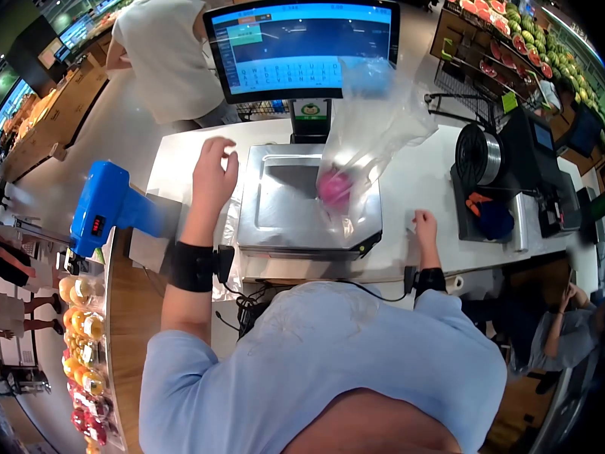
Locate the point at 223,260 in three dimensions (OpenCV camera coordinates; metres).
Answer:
(-0.144, 0.062, 0.406)

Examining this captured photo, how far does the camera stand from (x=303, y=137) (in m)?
0.747

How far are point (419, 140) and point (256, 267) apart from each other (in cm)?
54.9

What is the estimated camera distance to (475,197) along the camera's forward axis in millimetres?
615

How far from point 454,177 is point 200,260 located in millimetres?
852

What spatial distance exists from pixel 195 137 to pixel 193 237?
27.53 inches

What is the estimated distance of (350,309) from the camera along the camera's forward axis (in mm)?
331

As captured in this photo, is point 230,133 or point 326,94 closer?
point 326,94

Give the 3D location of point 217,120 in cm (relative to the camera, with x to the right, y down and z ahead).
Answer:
(-43.8, -55.9, 107.5)

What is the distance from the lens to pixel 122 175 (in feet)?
1.480

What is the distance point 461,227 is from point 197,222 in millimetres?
769

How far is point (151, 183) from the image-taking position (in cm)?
80.9

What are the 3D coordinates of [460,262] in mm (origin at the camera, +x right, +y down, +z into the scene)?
(553, 124, 670)

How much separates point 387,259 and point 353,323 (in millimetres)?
419

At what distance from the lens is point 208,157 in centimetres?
34.9

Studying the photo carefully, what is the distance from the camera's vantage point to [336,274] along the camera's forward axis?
0.669m

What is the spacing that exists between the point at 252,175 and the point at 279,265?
27.2cm

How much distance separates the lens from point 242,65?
15.47 inches

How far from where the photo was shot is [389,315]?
291 millimetres
